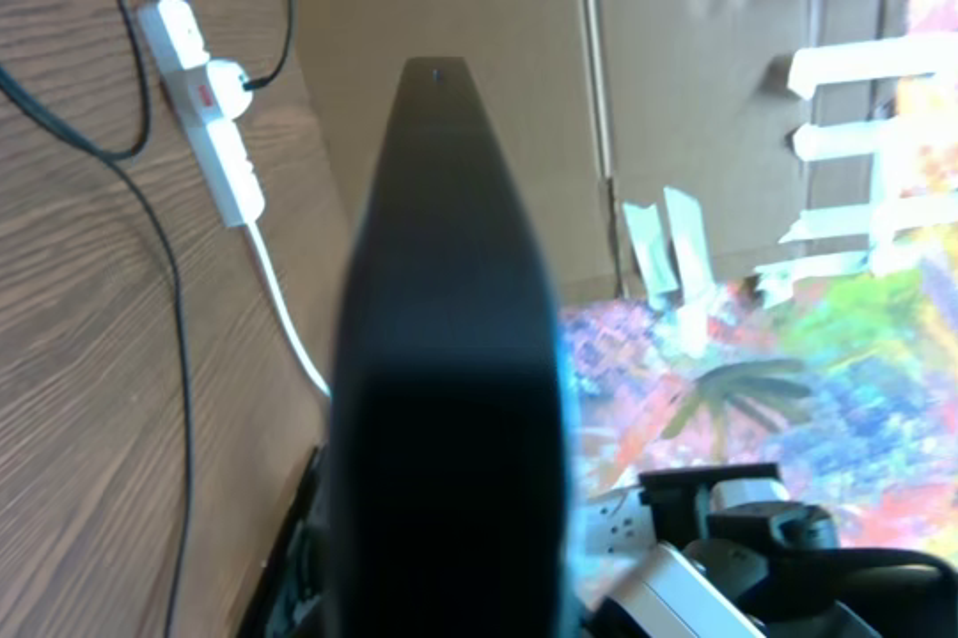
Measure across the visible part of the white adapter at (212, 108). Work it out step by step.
True span ≈ 6.6 cm
Endpoints: (182, 121), (249, 93)
Span in the image = sqrt((249 - 182)^2 + (121 - 93)^2) = 73 px
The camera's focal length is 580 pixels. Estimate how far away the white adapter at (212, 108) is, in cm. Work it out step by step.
Distance from the camera = focal length * true span / span in the image = 580 * 6.6 / 73 = 52.4 cm
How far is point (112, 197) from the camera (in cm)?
42.4
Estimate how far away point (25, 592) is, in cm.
30.8
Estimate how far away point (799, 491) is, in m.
1.23
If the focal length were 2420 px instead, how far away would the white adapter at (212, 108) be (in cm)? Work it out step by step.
Distance from the camera = focal length * true span / span in the image = 2420 * 6.6 / 73 = 218.8 cm
